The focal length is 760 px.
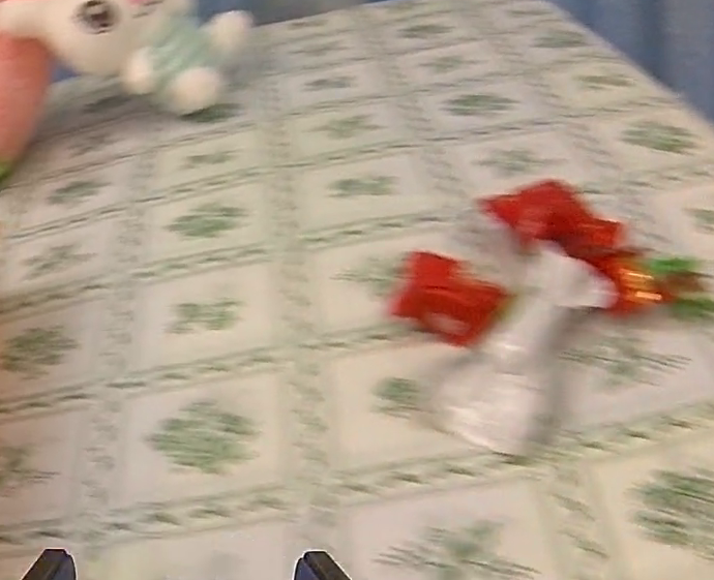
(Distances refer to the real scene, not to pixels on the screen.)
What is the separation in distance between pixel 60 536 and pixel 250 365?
4.89 inches

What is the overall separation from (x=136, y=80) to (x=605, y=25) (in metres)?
0.577

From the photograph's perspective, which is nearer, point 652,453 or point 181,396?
point 652,453

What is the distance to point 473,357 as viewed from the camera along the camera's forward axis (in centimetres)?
34.5

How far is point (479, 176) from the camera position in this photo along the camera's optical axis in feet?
1.567

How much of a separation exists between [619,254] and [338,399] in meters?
0.161

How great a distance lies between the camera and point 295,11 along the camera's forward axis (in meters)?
0.802

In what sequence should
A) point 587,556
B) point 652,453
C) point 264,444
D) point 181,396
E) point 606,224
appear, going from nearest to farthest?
1. point 587,556
2. point 652,453
3. point 264,444
4. point 181,396
5. point 606,224

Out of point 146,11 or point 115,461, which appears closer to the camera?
point 115,461

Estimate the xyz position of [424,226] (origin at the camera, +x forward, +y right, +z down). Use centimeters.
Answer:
(44.4, 3.9, -3.6)

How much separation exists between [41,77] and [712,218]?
504mm

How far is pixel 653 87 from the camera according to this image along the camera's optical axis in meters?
0.539

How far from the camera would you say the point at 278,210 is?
0.476m

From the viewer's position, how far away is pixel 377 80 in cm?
61.4

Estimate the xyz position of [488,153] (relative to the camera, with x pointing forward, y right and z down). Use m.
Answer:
(0.497, 0.088, -0.089)

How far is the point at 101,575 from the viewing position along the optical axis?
0.291 meters

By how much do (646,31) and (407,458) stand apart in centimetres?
74.2

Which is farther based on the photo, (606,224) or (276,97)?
(276,97)

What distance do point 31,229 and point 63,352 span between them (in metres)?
0.153

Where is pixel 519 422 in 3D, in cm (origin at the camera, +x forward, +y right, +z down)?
(31.9, 7.0, 5.4)

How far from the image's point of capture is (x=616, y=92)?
539 millimetres

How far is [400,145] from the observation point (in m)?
0.518

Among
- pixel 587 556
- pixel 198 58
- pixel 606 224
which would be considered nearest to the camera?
pixel 587 556
